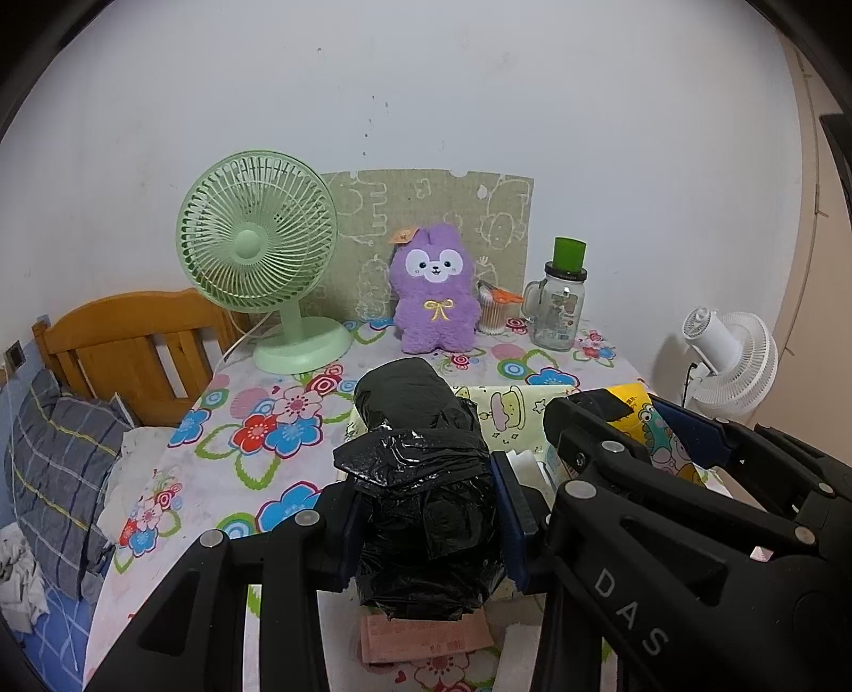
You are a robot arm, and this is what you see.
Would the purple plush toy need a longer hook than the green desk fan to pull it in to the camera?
yes
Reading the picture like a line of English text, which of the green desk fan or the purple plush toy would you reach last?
the purple plush toy
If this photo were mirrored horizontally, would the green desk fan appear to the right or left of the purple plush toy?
right
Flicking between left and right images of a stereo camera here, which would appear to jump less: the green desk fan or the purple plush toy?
the purple plush toy
